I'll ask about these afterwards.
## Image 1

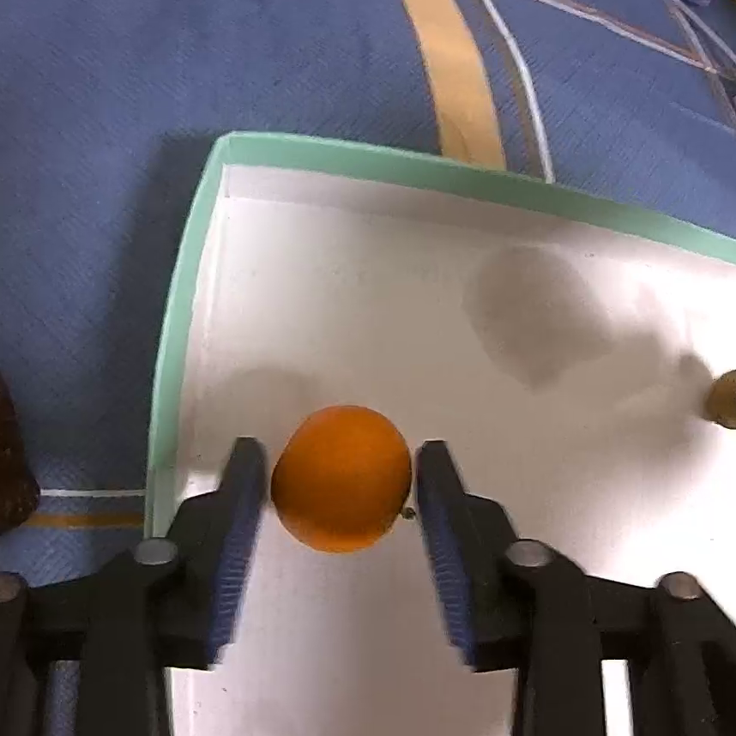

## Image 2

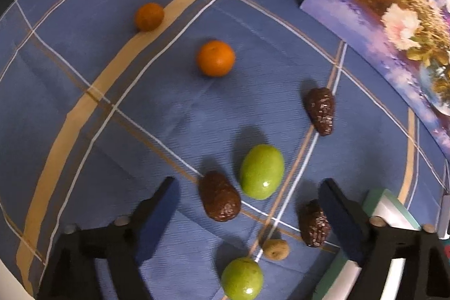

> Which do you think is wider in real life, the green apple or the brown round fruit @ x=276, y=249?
green apple
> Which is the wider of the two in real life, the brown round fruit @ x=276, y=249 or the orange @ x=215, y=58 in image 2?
orange
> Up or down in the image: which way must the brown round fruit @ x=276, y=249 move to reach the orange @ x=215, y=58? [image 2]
up
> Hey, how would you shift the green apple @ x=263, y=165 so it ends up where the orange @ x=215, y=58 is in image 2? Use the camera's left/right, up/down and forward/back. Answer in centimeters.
left: 4.4, then up: 9.9, then forward: 2.1
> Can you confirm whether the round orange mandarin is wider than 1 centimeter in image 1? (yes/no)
Yes
